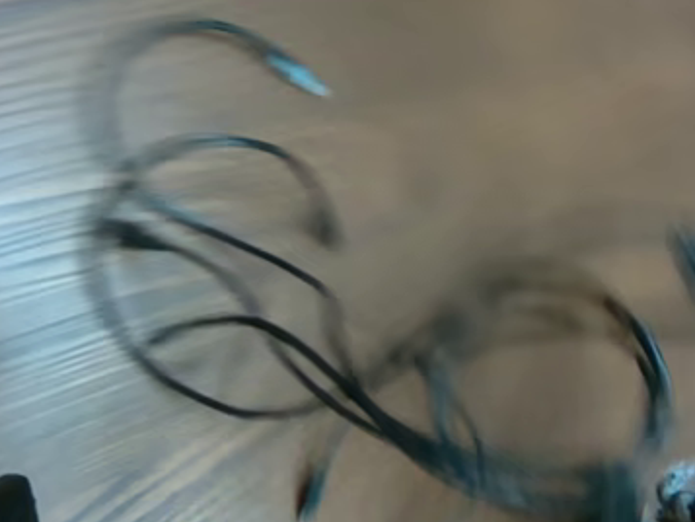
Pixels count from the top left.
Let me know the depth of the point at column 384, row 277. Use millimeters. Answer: The point at column 384, row 277 lies at roughly 444 mm from the camera.
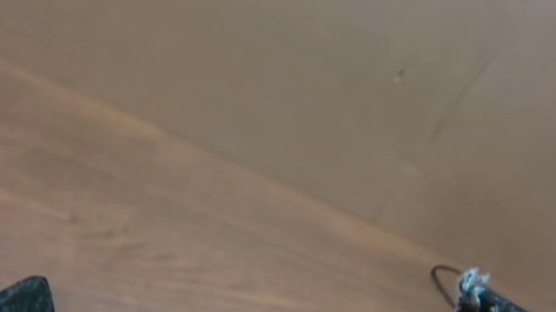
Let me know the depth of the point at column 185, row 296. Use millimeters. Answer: The point at column 185, row 296 lies at roughly 359 mm from the camera.
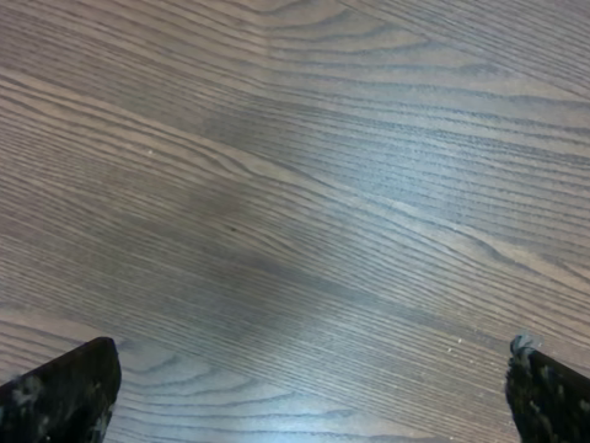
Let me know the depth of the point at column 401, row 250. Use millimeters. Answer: The point at column 401, row 250 lies at roughly 298 mm from the camera.
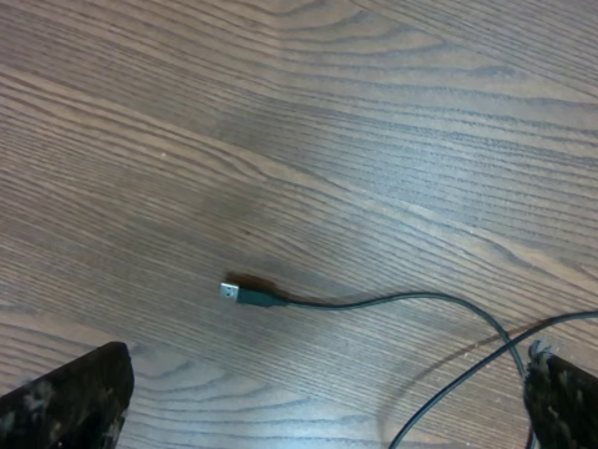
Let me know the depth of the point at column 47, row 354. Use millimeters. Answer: The point at column 47, row 354 lies at roughly 318 mm from the camera.
